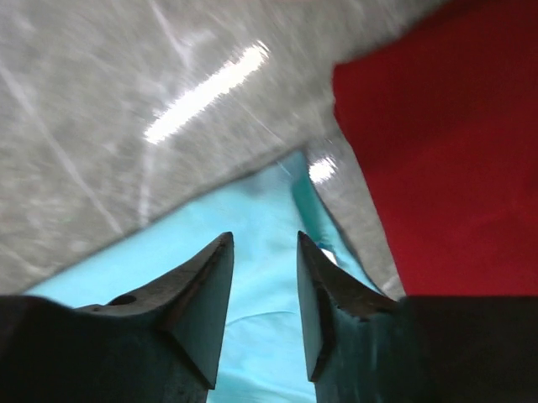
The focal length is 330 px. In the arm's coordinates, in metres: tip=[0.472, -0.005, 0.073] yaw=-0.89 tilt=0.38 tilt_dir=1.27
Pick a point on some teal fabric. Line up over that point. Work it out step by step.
Teal fabric: pixel (264, 207)
Spot straight below the gripper: (289, 178)
Gap right in the image ≈ -0.016 m
Gap up in the image ≈ -0.021 m
Image right, in the arm's axes = (cos(yaw), sin(yaw)) = (cos(-0.89), sin(-0.89)) = (0.629, -0.777)
Image up, in the arm's axes = (-sin(yaw), cos(yaw)) = (0.777, 0.629)
Move = gap right × image right + gap up × image up = -0.016 × (0.629, -0.777) + (-0.021) × (0.777, 0.629) = (-0.026, -0.001) m
Goal = tip + move = (0.472, -0.005) + (-0.026, -0.001) = (0.446, -0.006) m
Length of the move = √((-0.026)² + (-0.001)²) = 0.026 m
Lined up before moving (within 0.02 m)? 0.026 ≥ 0.02, so no
